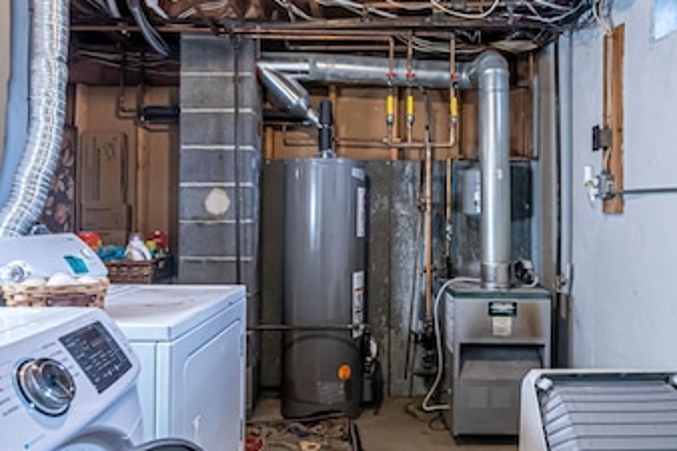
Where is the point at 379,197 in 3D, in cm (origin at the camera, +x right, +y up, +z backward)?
(29, 20, -379)

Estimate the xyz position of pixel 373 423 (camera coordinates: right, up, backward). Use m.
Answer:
(0.21, -1.16, -3.30)

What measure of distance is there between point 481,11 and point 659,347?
6.20 feet

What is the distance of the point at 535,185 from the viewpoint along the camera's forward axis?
3578mm

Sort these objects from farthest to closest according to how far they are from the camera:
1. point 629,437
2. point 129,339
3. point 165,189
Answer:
point 165,189 → point 629,437 → point 129,339

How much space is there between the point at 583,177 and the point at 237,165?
1.94 m

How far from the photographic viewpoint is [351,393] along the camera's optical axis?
336 centimetres

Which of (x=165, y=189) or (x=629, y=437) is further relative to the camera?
(x=165, y=189)

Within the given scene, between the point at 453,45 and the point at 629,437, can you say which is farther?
the point at 453,45

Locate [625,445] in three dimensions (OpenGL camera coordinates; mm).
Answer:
(904, -687, -1739)

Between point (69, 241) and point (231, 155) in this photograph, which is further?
point (231, 155)

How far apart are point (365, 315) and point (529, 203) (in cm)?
131

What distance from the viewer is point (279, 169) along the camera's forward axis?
3657 millimetres

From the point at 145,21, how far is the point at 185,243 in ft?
4.11

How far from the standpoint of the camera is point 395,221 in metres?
3.80

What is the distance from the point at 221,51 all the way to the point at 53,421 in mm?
2871

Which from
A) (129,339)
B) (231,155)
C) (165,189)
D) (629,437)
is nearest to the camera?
(129,339)

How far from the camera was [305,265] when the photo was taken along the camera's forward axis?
337 centimetres

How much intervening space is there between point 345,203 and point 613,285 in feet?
5.05

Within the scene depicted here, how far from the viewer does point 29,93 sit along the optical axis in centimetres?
214

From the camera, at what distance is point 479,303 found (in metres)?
2.96

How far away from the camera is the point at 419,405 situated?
360 cm

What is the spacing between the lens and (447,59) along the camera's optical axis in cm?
373
